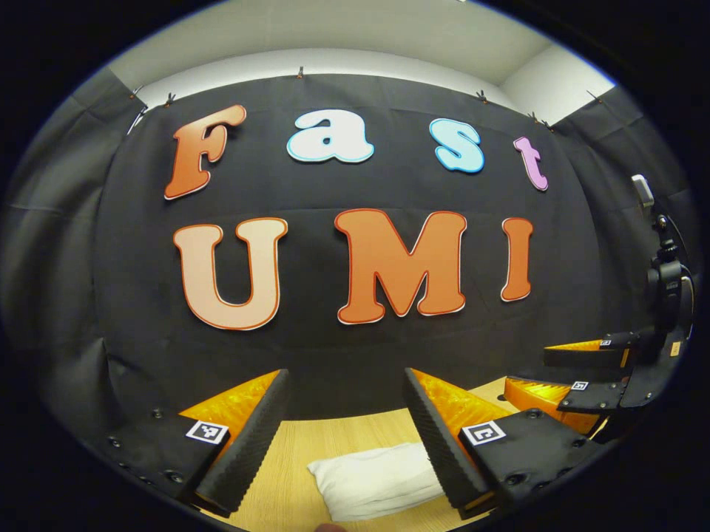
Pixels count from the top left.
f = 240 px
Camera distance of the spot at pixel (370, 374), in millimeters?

561 millimeters

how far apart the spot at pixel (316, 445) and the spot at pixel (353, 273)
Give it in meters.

0.601 meters

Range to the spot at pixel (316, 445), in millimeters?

506 millimeters

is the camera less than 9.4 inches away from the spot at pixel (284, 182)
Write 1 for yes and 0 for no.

0

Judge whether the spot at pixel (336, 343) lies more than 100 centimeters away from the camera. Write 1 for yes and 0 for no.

0

